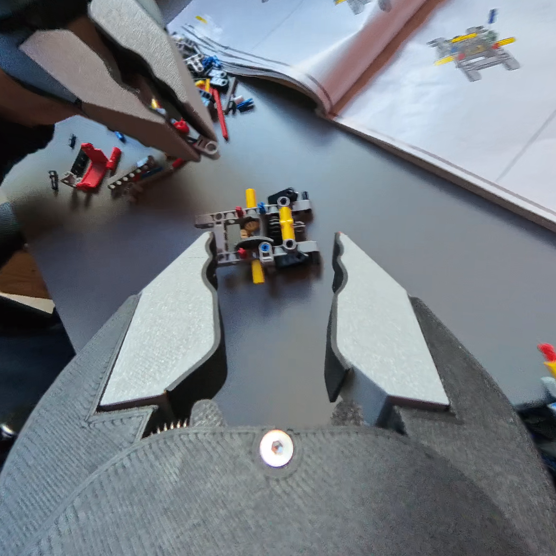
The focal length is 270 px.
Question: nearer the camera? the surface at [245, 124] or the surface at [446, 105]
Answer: The surface at [446, 105].

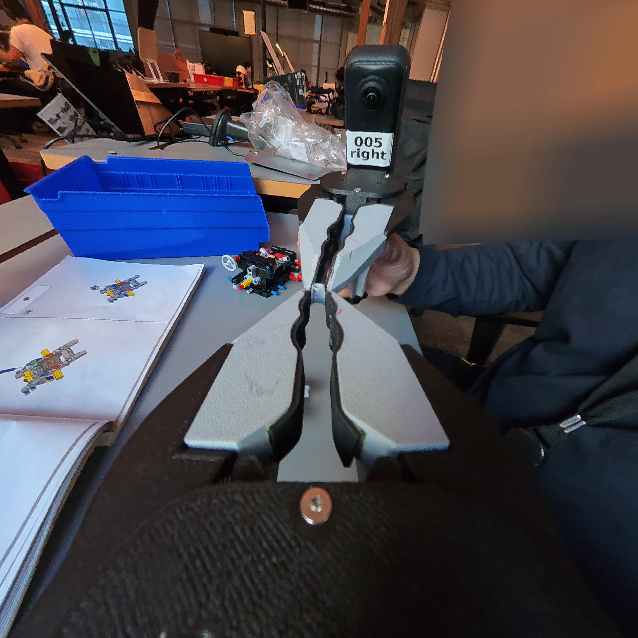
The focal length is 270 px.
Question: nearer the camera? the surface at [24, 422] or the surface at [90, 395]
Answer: The surface at [24, 422].

